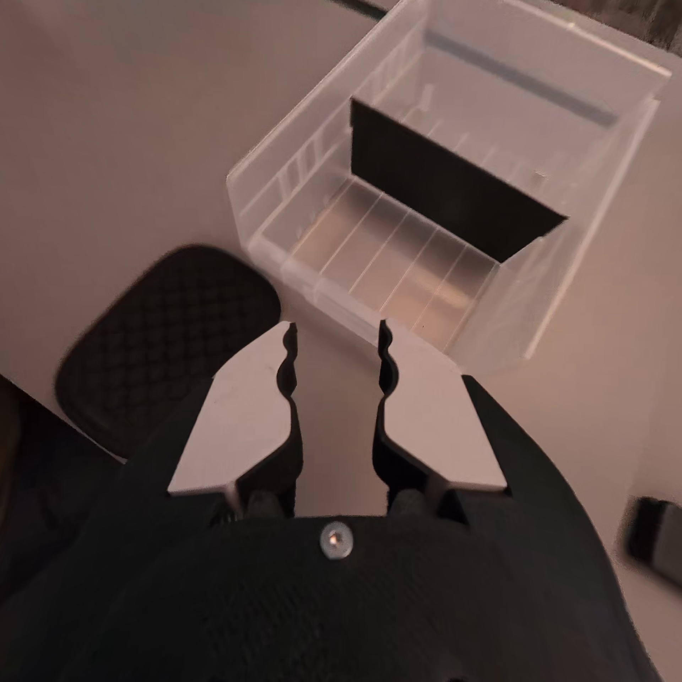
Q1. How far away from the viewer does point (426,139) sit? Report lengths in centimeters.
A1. 22.9

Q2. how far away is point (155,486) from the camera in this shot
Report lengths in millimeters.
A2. 62

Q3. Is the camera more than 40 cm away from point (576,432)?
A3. Nope.

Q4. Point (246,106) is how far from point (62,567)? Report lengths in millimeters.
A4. 537

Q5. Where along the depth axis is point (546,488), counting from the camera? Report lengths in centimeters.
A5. 6.2

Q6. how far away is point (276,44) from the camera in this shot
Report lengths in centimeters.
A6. 35.8

